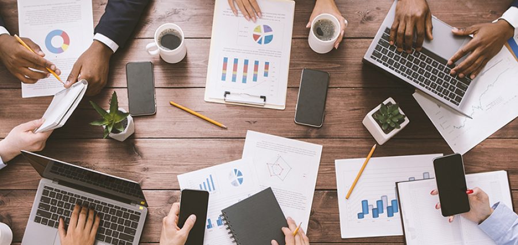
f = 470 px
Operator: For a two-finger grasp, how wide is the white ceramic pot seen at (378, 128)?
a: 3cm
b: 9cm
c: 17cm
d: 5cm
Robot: b
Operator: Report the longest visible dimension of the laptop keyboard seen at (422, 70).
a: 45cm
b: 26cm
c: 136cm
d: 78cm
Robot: b
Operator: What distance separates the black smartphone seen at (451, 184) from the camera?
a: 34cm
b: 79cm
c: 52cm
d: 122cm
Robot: d
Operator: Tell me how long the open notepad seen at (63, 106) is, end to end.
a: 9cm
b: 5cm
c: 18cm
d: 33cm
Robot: c
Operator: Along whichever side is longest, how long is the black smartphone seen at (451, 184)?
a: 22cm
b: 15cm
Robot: b
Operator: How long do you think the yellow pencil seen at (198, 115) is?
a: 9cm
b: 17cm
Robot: b
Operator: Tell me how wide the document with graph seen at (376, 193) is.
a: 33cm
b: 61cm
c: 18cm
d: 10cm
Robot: a
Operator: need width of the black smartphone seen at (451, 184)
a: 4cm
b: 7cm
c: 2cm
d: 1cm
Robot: b
